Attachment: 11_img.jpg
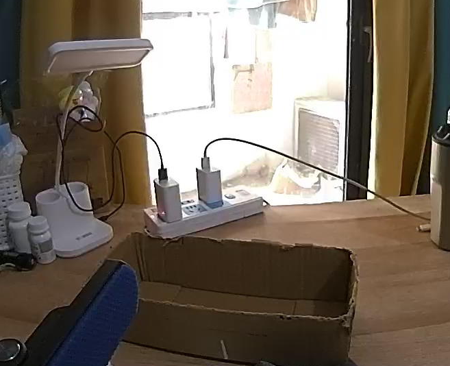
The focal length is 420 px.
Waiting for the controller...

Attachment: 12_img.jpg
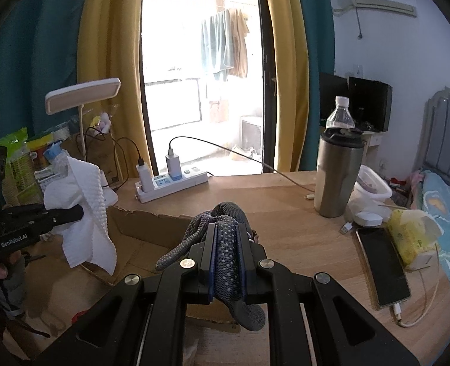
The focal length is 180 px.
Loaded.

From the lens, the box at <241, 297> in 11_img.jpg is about 0.48 metres away.
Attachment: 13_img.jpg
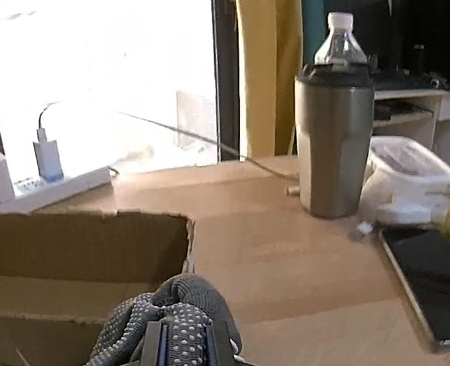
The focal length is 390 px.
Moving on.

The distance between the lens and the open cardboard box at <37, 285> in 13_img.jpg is 0.33 metres.
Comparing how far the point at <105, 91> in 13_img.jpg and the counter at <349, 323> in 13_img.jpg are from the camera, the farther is the point at <105, 91> in 13_img.jpg.
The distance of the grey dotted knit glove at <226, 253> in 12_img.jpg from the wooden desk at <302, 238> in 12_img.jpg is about 0.24 metres.
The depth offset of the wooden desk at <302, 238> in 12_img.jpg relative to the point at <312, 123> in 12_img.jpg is -0.66 metres.
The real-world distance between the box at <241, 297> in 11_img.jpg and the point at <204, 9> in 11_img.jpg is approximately 1.76 metres.
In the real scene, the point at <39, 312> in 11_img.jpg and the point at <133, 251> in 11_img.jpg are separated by 0.14 metres, point to point.
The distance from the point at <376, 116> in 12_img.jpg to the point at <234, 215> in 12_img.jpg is 1.75 metres.
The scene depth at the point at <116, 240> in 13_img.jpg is 0.33 metres.
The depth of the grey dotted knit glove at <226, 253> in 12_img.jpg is 0.10 metres.
